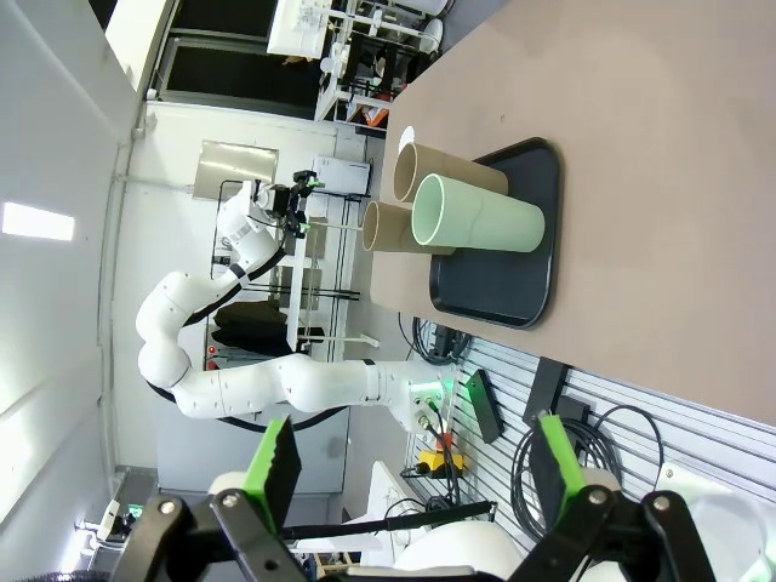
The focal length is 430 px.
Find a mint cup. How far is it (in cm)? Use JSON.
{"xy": [479, 218], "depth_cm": 49.6}
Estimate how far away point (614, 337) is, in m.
0.42
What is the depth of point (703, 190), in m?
0.32
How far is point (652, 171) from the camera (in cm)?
37.7
